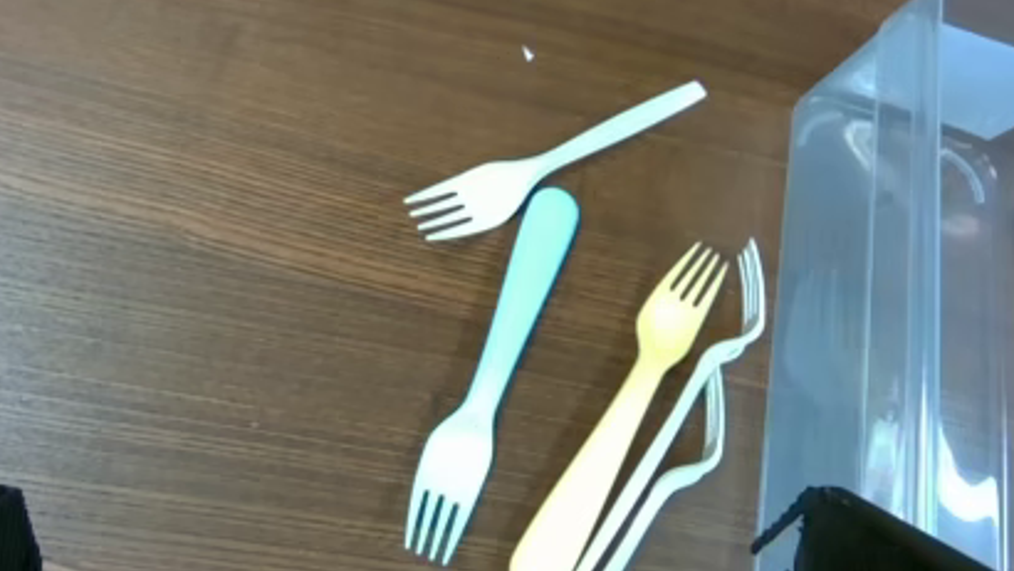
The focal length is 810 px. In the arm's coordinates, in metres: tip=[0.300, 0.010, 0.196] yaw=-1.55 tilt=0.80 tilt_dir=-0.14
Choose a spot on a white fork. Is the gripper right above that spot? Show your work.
White fork: pixel (471, 203)
Going straight down, the gripper lands at: (314, 519)
Offset right in the image ≈ 0.060 m
Offset up in the image ≈ 0.126 m
Image right, in the arm's axes = (cos(yaw), sin(yaw)) = (cos(-1.55), sin(-1.55)) = (0.021, -1.000)
Image up, in the arm's axes = (-sin(yaw), cos(yaw)) = (1.000, 0.021)
Move = offset right × image right + offset up × image up = 0.060 × (0.021, -1.000) + 0.126 × (1.000, 0.021) = (0.127, -0.057) m
Target = tip + move = (0.300, 0.010) + (0.127, -0.057) = (0.427, -0.047) m
Length of the move = √(0.127² + (-0.057)²) = 0.139 m
Lined up (within 0.02 m)? 0.139 ≥ 0.02, so no
